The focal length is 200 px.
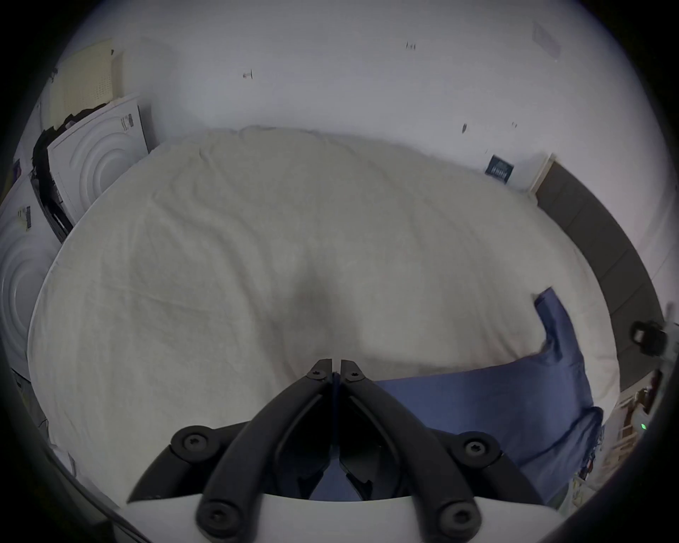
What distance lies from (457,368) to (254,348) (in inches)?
9.35

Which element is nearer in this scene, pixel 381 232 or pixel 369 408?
pixel 369 408

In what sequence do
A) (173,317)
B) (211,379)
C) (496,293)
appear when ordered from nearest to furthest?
(211,379) → (173,317) → (496,293)

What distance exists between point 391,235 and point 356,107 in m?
0.70

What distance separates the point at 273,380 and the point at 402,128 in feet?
3.17

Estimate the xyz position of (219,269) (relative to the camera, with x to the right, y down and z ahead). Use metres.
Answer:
(-0.156, -0.004, 0.233)

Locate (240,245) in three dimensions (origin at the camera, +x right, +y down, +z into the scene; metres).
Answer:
(-0.140, -0.038, 0.261)

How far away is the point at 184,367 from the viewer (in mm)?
158

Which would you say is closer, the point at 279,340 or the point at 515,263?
the point at 279,340

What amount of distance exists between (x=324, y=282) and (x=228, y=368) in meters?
0.15

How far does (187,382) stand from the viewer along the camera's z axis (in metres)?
0.15

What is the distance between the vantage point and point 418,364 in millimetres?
202

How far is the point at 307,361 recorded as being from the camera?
0.19m

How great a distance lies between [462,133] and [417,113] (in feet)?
0.78

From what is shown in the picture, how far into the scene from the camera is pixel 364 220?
1.096 feet

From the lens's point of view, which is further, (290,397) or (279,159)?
(279,159)

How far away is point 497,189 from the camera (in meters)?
0.64

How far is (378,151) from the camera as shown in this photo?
1.943ft

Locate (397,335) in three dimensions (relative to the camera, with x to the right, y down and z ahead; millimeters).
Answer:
(67, 73, 220)

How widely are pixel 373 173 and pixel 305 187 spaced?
0.653 ft

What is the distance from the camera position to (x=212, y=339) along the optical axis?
184mm

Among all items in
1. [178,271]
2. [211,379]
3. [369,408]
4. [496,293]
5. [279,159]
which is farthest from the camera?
[279,159]

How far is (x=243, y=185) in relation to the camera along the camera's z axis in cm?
35.6
